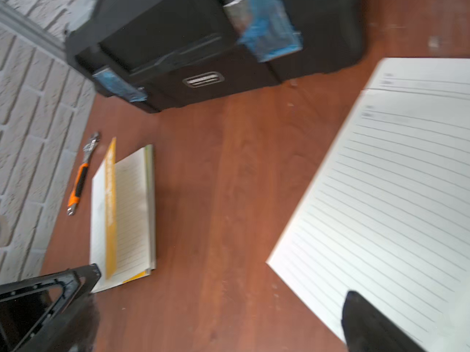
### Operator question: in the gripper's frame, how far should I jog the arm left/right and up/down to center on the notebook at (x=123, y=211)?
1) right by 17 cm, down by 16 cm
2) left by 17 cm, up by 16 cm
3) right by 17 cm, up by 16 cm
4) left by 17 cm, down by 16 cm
4)

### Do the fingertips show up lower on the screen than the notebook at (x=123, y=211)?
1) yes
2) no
1)

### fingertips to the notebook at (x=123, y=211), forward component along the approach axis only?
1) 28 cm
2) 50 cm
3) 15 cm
1)

